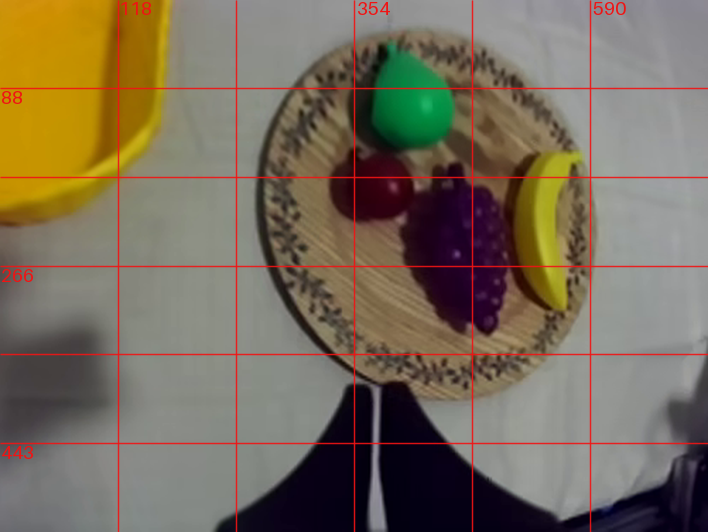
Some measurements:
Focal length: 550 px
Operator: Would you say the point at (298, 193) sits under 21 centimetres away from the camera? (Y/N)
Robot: N.
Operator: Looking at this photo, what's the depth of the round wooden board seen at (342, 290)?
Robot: 41.2 centimetres.
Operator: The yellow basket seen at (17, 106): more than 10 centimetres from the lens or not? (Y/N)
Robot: Y.
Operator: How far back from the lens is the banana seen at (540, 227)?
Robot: 45.1 centimetres.
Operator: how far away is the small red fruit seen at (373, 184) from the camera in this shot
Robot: 39.2 centimetres.
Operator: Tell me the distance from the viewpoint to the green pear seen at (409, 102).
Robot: 39.4 centimetres.
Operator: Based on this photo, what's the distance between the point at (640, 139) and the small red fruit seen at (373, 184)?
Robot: 38.9 centimetres.
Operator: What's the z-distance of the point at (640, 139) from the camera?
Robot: 57.8 centimetres.
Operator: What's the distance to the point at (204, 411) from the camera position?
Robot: 37.2 centimetres.
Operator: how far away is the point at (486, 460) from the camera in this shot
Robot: 45.1 centimetres.
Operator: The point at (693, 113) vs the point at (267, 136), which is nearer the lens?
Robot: The point at (267, 136).
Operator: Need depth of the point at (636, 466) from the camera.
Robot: 52.5 centimetres.
